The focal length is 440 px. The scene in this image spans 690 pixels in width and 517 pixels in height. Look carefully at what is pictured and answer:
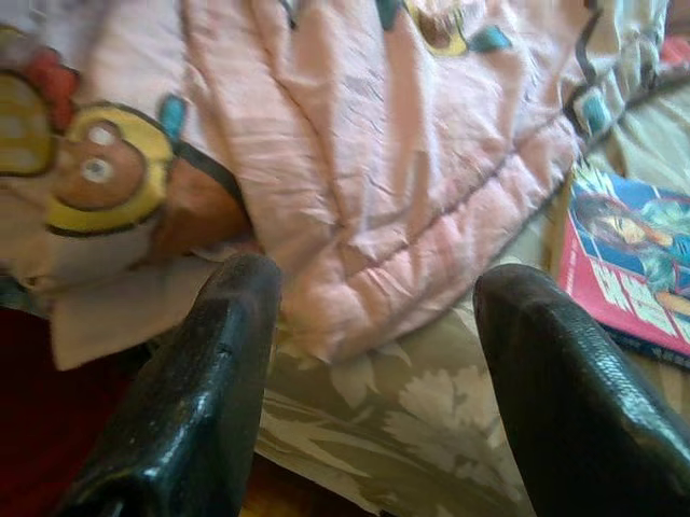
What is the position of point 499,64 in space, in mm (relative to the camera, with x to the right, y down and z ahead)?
(127, -165, 360)

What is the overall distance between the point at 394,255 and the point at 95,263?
0.170 m

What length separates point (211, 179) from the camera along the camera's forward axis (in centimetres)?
24.4

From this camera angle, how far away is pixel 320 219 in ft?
0.820

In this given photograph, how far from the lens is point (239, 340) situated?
0.066 meters

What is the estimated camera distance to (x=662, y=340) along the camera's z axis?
247 millimetres

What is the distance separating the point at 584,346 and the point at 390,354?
0.693 ft

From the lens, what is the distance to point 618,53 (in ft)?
1.188

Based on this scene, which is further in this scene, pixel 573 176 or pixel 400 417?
pixel 573 176

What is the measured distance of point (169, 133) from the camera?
241mm

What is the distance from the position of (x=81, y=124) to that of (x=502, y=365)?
24.3 centimetres

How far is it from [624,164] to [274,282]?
0.363 metres

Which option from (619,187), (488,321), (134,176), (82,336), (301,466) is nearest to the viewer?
(488,321)

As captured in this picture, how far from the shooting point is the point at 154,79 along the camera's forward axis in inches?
9.93

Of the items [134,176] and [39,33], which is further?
[39,33]

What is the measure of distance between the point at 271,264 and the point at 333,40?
25.4 centimetres

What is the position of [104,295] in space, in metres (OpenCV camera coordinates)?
(-0.149, 0.022, 0.264)

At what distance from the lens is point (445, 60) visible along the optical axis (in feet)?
1.156

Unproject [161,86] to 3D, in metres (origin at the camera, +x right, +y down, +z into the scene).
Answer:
(-0.110, -0.102, 0.252)

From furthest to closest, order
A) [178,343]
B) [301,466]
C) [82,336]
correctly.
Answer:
[301,466], [82,336], [178,343]

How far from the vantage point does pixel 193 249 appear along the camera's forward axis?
0.258 m

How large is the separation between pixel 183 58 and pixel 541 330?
0.926ft

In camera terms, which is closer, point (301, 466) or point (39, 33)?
point (39, 33)
